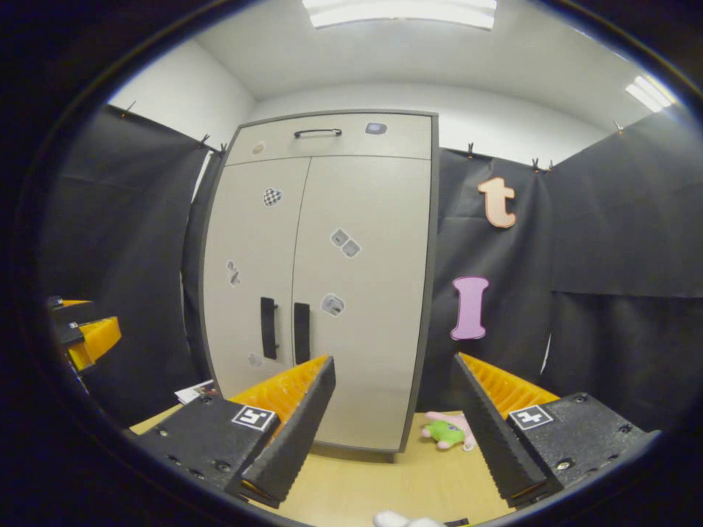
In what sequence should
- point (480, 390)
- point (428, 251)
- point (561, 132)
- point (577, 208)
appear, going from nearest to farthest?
1. point (480, 390)
2. point (428, 251)
3. point (577, 208)
4. point (561, 132)

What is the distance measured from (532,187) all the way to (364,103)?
1.220 m

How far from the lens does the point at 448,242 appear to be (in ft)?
2.966

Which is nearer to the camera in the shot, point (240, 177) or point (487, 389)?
point (487, 389)

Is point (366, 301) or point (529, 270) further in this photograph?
point (529, 270)

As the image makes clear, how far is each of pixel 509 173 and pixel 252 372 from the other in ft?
4.619

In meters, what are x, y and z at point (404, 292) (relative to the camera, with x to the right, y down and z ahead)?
(0.097, 0.060, 0.419)

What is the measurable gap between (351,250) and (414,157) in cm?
25.9

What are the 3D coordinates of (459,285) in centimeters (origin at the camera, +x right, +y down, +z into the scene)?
(43.9, 10.4, 88.1)

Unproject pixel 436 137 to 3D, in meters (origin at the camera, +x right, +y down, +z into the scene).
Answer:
(0.175, -0.322, 0.430)

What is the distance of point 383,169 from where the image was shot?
44.0cm

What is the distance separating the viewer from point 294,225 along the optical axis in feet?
1.508

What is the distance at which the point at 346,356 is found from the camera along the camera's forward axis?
1.421ft

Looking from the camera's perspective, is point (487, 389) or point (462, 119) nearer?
point (487, 389)

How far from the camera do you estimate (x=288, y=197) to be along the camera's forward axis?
0.466 meters

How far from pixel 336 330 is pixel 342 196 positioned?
0.297m

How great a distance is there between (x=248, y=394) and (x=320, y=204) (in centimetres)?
41.6

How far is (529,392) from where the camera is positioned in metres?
0.069

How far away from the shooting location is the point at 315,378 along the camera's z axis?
0.122m

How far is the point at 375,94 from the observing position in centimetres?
126.0

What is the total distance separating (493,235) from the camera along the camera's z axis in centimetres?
89.9

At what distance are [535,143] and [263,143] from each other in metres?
1.519

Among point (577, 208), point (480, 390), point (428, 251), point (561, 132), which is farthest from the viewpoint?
point (561, 132)
